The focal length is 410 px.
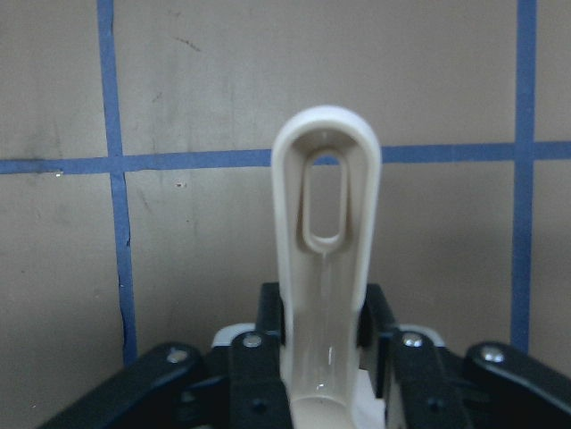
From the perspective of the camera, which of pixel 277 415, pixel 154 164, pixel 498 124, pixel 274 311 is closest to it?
pixel 277 415

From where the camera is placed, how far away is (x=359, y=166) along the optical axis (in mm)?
119

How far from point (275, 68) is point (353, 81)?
4.7 cm

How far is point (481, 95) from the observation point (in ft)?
0.74

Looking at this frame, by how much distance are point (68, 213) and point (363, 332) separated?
0.21 m

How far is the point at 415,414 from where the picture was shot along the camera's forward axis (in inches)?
3.09

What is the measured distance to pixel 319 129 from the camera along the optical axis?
112 mm

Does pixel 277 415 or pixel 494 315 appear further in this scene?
pixel 494 315

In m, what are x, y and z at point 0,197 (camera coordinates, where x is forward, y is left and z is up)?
(0.274, 0.192, 0.011)

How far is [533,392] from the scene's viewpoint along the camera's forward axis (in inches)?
3.54

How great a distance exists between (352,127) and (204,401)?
81mm

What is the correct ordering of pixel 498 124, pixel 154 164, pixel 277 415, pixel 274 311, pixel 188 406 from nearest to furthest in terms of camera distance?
1. pixel 277 415
2. pixel 188 406
3. pixel 274 311
4. pixel 498 124
5. pixel 154 164

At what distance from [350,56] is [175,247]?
15.4 cm

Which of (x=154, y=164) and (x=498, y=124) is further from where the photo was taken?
(x=154, y=164)

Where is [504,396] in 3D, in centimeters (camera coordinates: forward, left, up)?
(9.5, -5.0, -4.2)

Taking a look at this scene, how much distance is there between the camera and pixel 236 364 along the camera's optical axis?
0.315 ft

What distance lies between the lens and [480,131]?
0.23 meters

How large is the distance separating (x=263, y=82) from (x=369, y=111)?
0.06m

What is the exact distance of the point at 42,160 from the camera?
267 millimetres

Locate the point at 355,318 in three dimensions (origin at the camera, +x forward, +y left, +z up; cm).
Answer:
(13.8, -2.2, -3.5)

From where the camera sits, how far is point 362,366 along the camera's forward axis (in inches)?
6.49

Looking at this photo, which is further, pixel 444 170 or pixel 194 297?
pixel 194 297

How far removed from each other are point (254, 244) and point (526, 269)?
155 millimetres
